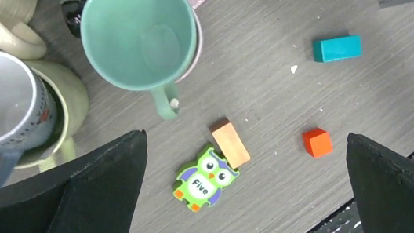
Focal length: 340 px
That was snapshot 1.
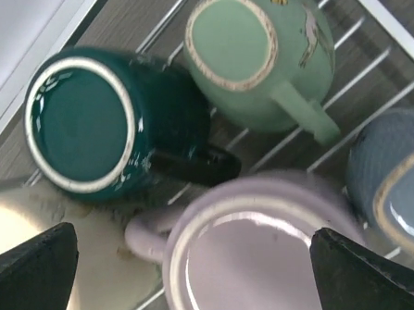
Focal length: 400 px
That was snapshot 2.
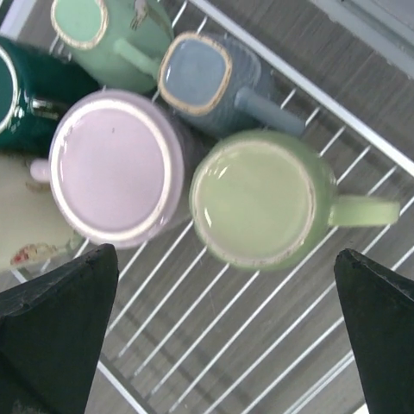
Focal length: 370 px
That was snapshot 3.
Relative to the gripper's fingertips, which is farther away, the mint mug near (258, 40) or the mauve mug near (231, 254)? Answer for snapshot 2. the mint mug
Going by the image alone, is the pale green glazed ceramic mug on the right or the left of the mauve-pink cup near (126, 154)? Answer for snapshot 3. right
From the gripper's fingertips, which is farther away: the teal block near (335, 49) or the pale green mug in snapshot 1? the teal block
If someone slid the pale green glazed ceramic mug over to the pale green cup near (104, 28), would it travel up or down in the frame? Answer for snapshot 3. up
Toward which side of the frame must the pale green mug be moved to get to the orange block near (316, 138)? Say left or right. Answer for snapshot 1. right
